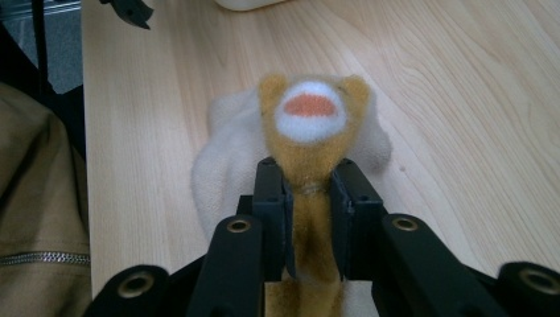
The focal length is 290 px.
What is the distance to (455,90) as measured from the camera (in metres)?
0.239

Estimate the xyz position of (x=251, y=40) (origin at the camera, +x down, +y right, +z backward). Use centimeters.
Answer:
(-10.9, -2.6, -26.4)

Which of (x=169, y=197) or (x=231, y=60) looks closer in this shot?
(x=169, y=197)

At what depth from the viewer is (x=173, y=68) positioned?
0.843ft

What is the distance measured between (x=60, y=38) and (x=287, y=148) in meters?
1.514

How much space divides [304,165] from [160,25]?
249 mm

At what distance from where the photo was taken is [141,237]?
204mm

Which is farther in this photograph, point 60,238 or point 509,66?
point 509,66

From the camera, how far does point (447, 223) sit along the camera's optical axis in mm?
201

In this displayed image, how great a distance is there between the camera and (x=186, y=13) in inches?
11.00

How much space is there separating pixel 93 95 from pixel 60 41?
4.214 ft

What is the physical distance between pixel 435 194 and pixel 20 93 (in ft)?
1.286

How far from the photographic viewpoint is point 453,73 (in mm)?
245

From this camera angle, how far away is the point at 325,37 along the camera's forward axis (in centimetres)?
26.3

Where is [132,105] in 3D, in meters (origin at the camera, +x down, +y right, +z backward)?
(-0.046, -0.125, -0.244)

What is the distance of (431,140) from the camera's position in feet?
0.734

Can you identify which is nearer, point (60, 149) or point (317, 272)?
point (317, 272)

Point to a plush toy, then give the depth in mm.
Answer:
[311, 126], 108 mm
